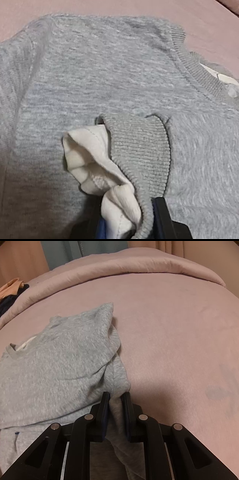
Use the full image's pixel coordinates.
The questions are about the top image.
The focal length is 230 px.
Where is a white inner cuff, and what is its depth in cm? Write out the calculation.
Position in the image: (88, 154)
Edge pixels: (78, 128), (127, 237)
Size in the image = √((127 - 78)² + (237 - 128)²) = 120 px
True size ≈ 5.6 cm
Distance = focal length × true size / size in the image = 230 × 5.6 / 120 = 10.7 cm
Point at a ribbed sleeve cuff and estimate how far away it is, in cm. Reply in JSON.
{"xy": [141, 158], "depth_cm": 11.7}
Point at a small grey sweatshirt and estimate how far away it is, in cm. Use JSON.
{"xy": [223, 151], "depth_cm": 15.8}
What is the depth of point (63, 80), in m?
0.128
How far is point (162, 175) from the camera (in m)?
0.121
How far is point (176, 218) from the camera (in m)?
0.120
